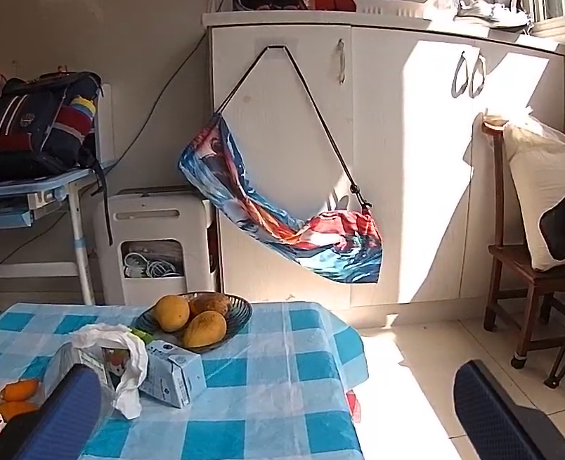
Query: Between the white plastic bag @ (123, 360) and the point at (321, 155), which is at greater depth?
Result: point at (321, 155)
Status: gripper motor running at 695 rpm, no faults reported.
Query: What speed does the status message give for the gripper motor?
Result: The gripper motor is running at 695 rpm.
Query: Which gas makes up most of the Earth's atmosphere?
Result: Nitrogen makes up most of the Earth's atmosphere.
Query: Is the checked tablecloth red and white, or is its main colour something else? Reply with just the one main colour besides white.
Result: Blue
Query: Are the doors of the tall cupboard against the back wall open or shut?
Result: The cupboard doors are shut.
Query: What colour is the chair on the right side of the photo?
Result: The chair is brown.
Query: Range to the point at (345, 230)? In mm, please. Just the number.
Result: 1251
